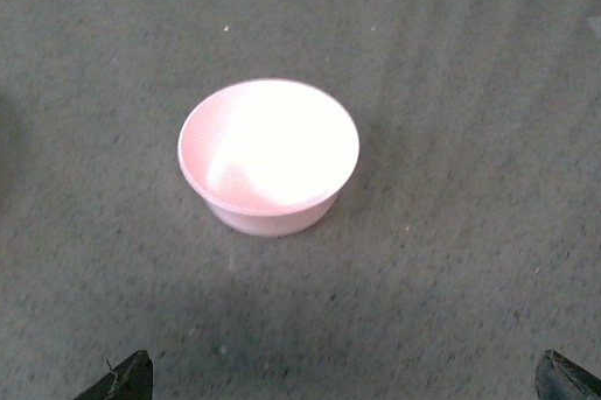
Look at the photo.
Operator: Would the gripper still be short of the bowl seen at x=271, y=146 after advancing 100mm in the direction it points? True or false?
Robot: true
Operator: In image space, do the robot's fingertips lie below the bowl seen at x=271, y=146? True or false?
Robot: true
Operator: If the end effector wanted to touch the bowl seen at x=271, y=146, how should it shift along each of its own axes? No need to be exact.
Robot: left 4cm; down 3cm; forward 28cm
